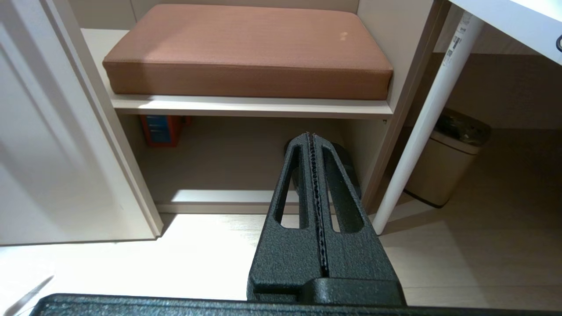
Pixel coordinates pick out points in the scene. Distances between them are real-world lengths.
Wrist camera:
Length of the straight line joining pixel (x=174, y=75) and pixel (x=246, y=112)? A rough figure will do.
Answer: 19 centimetres
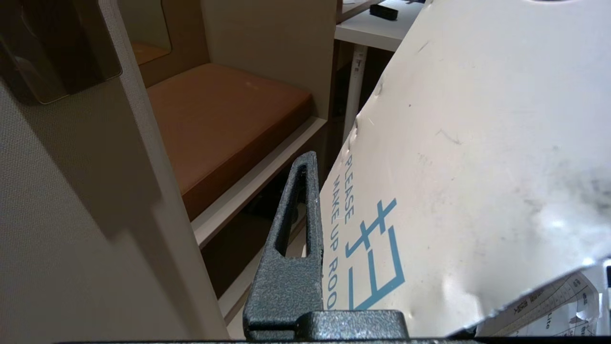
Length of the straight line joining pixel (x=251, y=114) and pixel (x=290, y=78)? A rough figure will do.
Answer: 23 centimetres
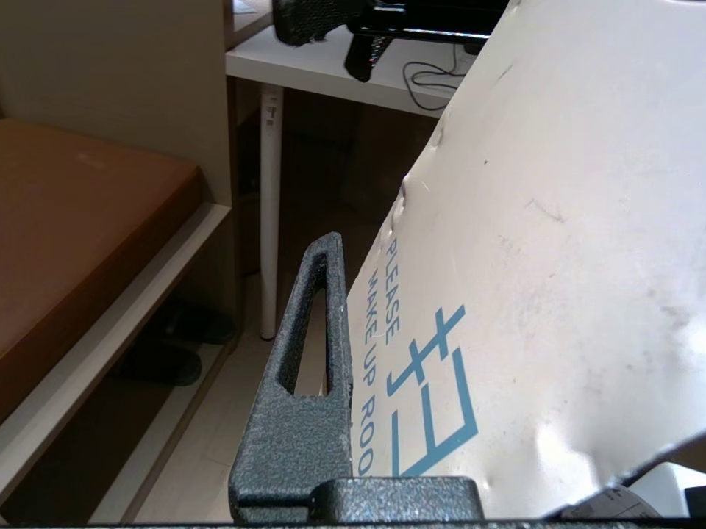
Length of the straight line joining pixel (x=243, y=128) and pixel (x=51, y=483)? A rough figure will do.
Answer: 75 centimetres
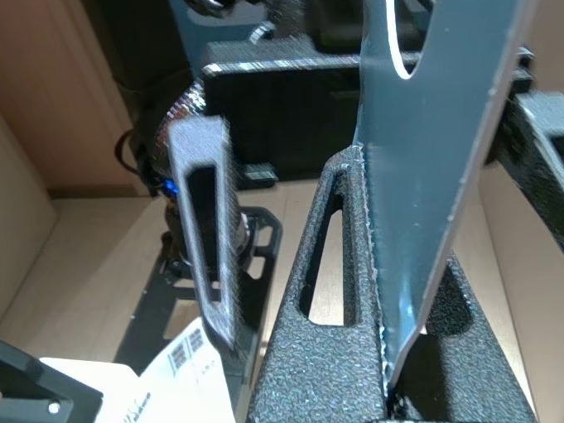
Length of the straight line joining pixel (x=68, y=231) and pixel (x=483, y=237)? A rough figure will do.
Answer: 120 centimetres
